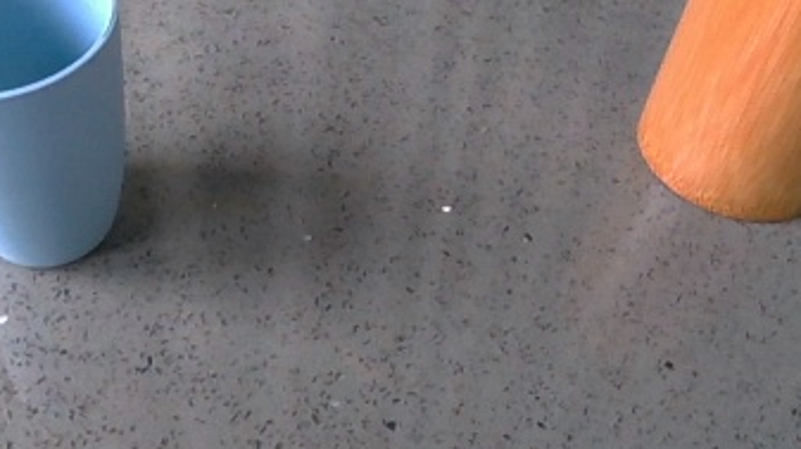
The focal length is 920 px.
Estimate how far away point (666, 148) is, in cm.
38.8
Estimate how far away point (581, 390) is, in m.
0.335
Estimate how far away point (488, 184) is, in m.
0.396
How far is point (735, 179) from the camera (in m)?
0.376
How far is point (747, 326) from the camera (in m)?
0.353
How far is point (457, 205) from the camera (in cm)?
38.8
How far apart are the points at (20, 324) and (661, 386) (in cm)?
23.8
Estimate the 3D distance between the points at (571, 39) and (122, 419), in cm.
28.7
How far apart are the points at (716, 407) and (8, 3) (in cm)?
29.5
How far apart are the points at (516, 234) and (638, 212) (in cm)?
5.5
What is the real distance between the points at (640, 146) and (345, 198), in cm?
13.4
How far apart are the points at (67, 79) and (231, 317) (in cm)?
11.7
